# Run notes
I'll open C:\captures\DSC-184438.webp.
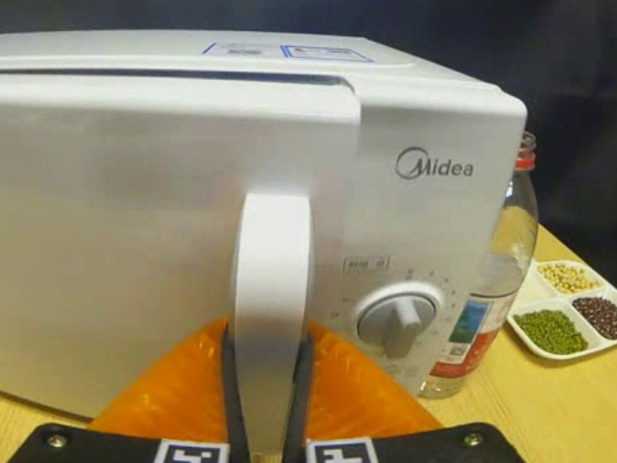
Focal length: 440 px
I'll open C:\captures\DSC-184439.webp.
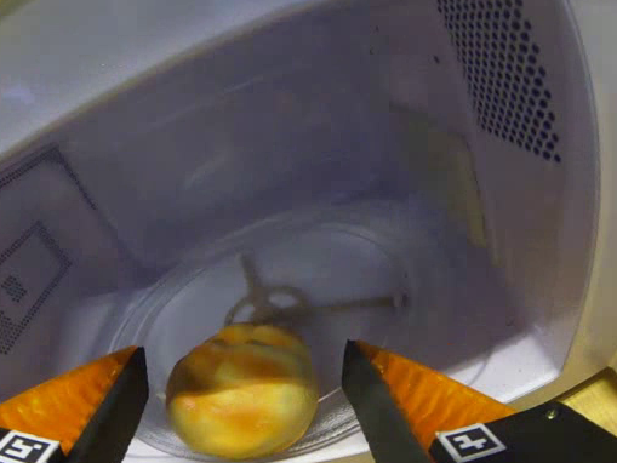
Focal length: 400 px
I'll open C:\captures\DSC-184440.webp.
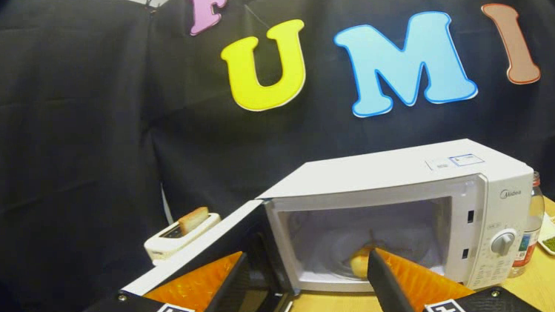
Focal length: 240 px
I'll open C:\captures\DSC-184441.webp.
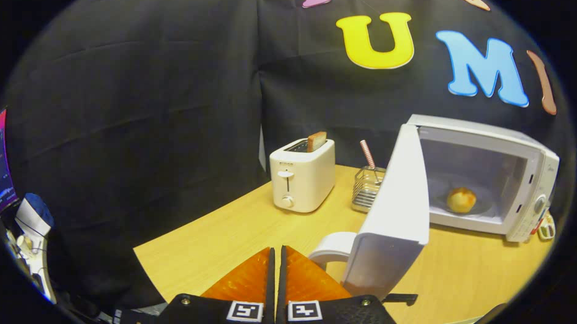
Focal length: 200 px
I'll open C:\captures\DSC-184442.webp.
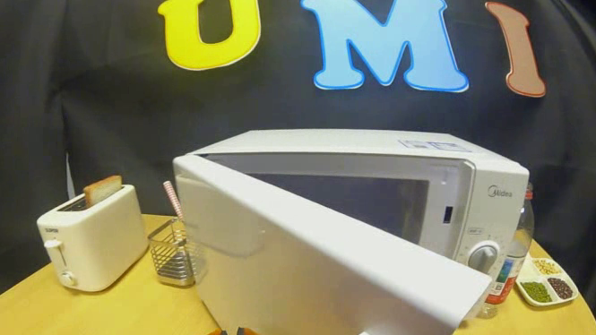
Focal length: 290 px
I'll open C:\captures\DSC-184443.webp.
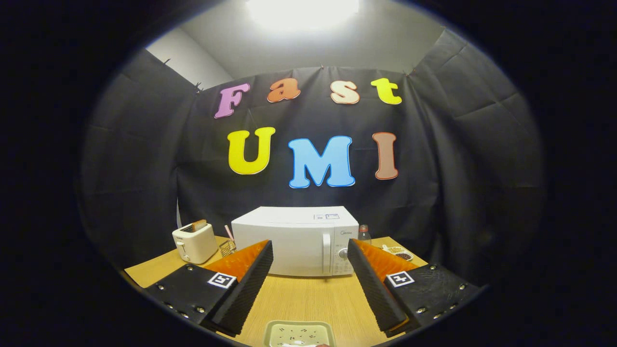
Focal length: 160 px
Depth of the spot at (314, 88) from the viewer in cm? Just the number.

85.1

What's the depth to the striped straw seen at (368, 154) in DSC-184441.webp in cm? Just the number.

54.0

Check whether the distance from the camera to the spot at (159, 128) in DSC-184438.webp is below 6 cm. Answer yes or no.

no

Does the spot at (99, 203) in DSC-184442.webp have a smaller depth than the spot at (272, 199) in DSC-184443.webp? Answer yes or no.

yes

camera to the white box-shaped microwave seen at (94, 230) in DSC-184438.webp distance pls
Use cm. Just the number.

14.5

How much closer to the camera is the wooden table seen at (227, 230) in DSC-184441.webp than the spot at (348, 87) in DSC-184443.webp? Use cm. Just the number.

38.3

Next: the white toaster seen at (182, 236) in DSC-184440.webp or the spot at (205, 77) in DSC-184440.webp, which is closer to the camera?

white toaster seen at (182, 236) in DSC-184440.webp

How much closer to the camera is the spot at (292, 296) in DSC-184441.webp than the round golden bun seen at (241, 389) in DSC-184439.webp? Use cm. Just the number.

5.0

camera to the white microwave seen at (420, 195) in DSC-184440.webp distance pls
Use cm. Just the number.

26.6

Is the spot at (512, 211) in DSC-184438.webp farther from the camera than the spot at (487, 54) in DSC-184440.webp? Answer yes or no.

no

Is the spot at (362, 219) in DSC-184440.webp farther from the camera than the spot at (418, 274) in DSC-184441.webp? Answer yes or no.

yes

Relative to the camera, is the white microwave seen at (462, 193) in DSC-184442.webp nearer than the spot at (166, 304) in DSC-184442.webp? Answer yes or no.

yes

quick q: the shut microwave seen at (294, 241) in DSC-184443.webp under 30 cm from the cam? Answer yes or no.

no

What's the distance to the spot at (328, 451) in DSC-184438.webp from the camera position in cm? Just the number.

8.2

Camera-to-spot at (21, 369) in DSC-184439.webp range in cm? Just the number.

17.1

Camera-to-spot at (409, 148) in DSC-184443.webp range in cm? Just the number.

77.5

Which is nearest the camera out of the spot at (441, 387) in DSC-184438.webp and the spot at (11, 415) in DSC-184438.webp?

spot at (11, 415) in DSC-184438.webp

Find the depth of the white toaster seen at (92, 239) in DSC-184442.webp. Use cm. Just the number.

38.6

